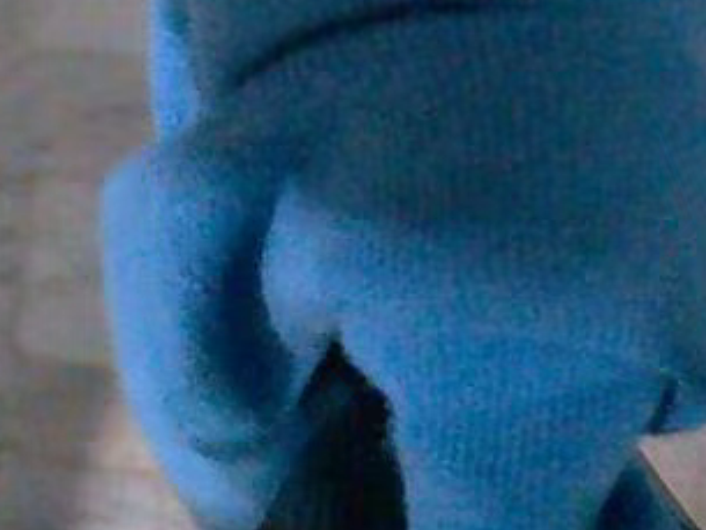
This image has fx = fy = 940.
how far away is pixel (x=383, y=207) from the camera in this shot 61 mm
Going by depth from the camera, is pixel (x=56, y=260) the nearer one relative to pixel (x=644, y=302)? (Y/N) N
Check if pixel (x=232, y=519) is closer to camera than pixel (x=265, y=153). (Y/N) N
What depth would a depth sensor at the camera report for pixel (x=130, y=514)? 661 mm
